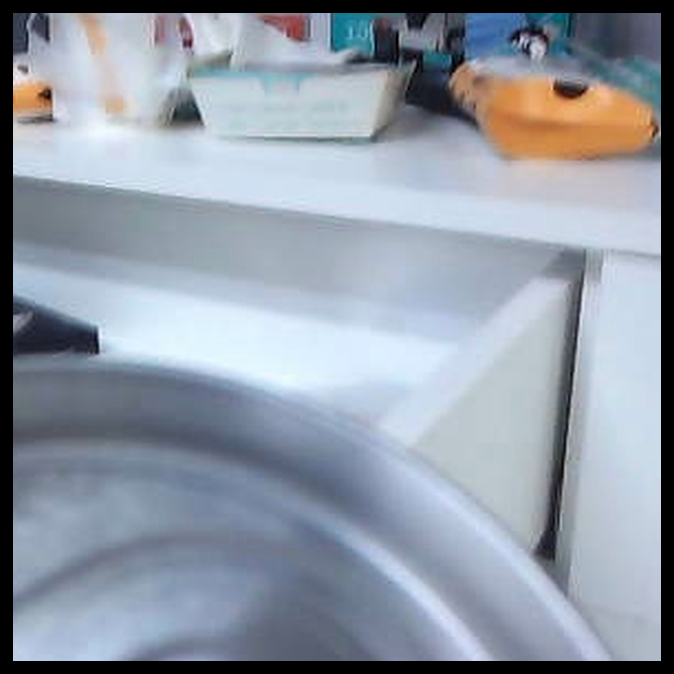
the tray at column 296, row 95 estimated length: 0.131m
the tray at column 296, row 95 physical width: 0.042m
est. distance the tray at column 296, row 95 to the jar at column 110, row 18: 0.133m
